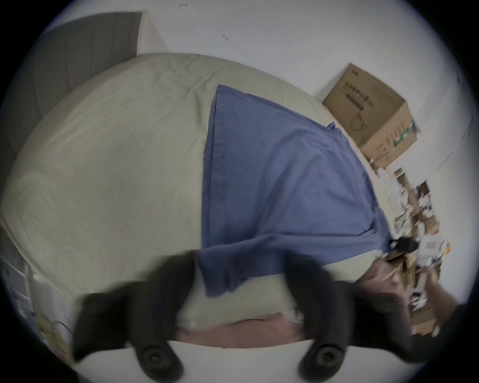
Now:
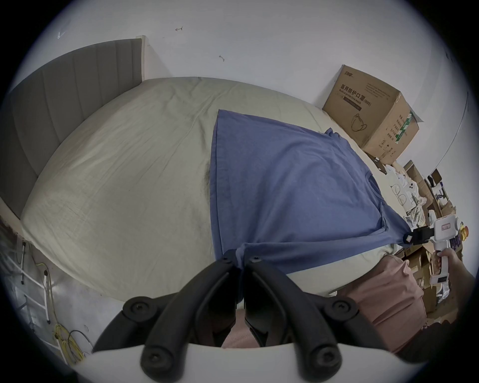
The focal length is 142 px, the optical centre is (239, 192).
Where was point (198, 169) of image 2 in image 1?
[191, 147]
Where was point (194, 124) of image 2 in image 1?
[190, 96]
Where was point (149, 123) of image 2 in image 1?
[137, 93]
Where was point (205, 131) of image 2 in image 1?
[202, 105]
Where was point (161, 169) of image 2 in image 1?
[144, 144]
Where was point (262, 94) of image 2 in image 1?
[264, 78]
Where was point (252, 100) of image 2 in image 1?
[254, 82]
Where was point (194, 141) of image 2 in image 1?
[188, 114]
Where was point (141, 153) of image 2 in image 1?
[123, 125]
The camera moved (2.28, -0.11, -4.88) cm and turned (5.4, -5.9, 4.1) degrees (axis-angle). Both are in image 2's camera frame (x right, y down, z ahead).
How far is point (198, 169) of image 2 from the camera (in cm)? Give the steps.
Same point in image 1: (191, 147)
Lens distortion: small
Without the rotation = (191, 147) rotated by (-5.4, 5.9, -4.1) degrees = (205, 165)
Parallax in x = 205 - 198 = 7 px, too small to triangulate
Depth by eye ≈ 25.6 cm
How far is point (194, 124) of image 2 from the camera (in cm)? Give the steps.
Same point in image 1: (190, 96)
Lens distortion: too large to triangulate
Depth by eye ≈ 34.7 cm
